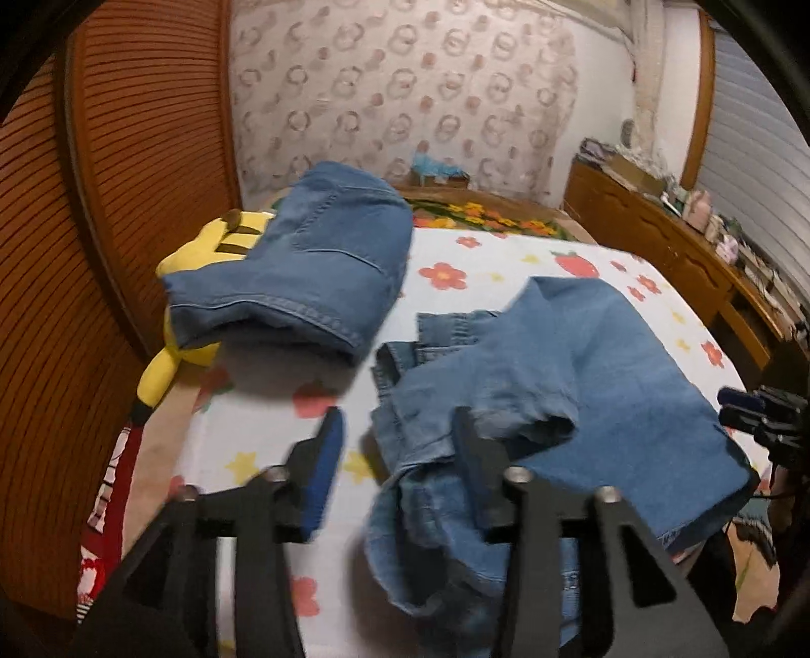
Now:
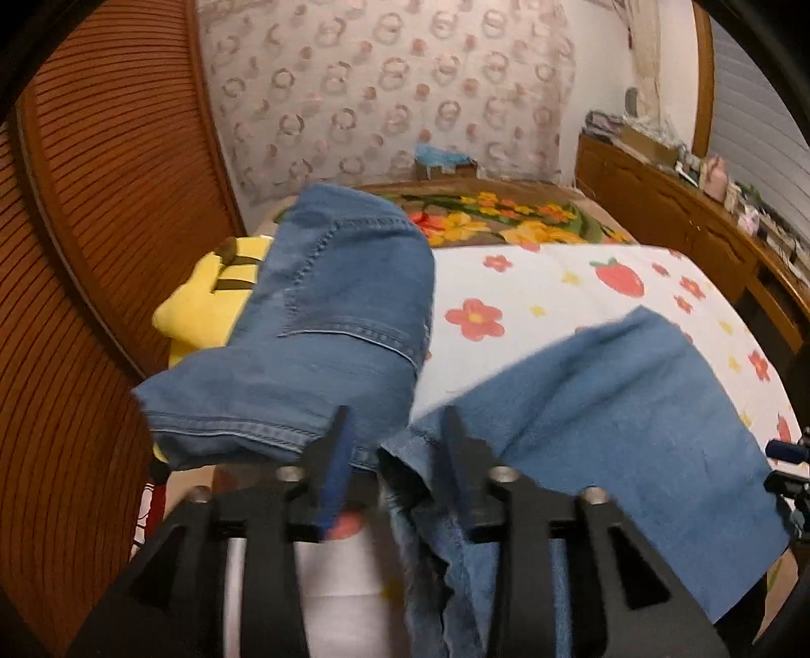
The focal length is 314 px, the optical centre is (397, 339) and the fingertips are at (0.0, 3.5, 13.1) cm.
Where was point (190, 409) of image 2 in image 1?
[209, 290]
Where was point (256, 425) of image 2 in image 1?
[266, 296]
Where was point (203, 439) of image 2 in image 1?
[217, 310]
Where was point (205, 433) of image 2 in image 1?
[220, 305]
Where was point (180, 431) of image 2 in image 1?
[197, 305]
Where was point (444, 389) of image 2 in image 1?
[412, 317]
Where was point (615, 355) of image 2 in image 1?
[557, 310]
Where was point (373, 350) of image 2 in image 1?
[361, 264]
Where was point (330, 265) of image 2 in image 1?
[331, 219]
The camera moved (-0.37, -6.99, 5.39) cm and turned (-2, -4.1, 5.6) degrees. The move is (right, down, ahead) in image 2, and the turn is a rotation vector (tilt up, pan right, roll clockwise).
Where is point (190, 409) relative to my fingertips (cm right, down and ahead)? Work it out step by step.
In image 1: (209, 290)
Lens distortion: too large to triangulate
Depth by eye ≈ 15.0 cm
Right of the camera ≈ -12.0 cm
Down from the camera ≈ 4.1 cm
From the fingertips = (right, down, depth) − fingertips = (-12.0, 4.1, 15.0) − (0.0, 3.5, 13.1) = (-12.0, 0.6, 1.9) cm
Would the fingertips close on that exact spot? no
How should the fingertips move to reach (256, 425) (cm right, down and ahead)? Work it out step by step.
In image 1: (266, 296)
Lens distortion: too large to triangulate
Depth by eye ≈ 14.2 cm
Right of the camera ≈ -7.1 cm
Down from the camera ≈ 4.3 cm
From the fingertips = (right, down, depth) − fingertips = (-7.1, 4.3, 14.2) − (0.0, 3.5, 13.1) = (-7.1, 0.8, 1.1) cm
Would the fingertips close on that exact spot? no
